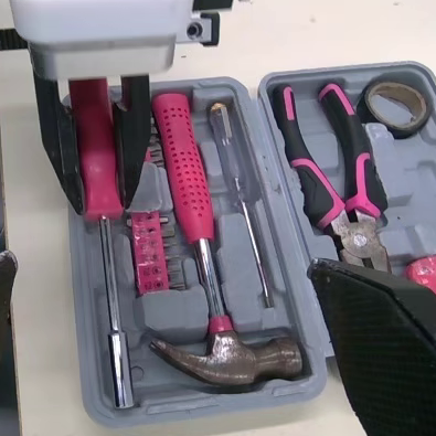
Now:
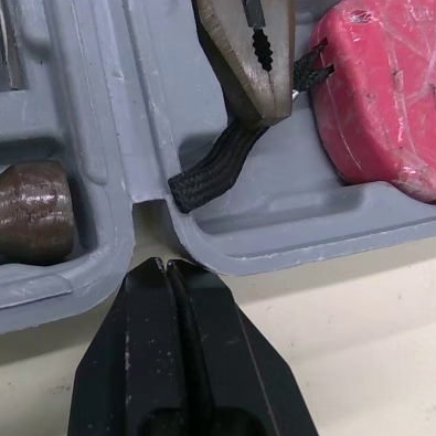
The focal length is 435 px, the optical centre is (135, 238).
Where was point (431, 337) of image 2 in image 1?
out of view
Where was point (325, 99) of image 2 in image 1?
hidden
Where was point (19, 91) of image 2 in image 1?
[271, 308]
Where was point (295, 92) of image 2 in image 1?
hidden
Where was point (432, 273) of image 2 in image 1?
out of view
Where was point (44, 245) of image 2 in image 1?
[291, 372]
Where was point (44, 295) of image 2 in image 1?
[293, 392]
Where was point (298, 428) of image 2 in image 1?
on the gripper
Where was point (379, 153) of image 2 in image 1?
out of view
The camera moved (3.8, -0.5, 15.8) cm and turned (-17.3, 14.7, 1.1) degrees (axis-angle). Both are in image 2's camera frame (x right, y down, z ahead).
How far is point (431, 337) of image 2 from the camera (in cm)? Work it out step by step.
Same point in image 1: out of view, so can't triangulate
Depth ≈ 12.6 cm
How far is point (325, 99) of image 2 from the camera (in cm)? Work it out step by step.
Same point in image 1: hidden, so can't triangulate
Depth ≈ 11.3 cm
